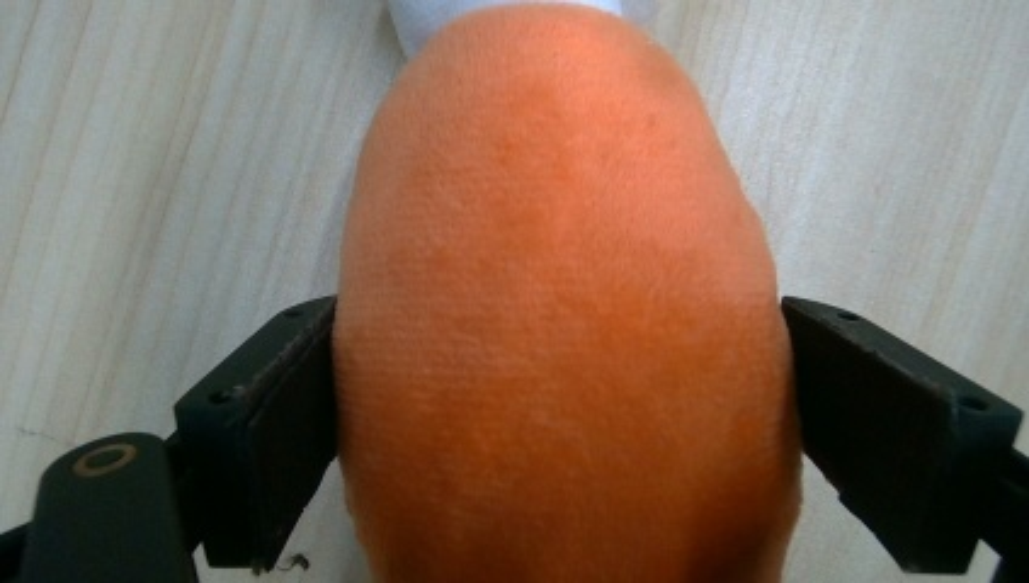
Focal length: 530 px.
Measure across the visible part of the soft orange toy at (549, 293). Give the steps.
Real span ~ 5.9 cm
Edge pixels: (340, 293), (775, 293)
Apparent span = 775 - 340 = 435 px
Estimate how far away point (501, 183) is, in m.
0.064
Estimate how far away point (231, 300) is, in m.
0.116
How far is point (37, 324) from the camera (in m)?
0.116
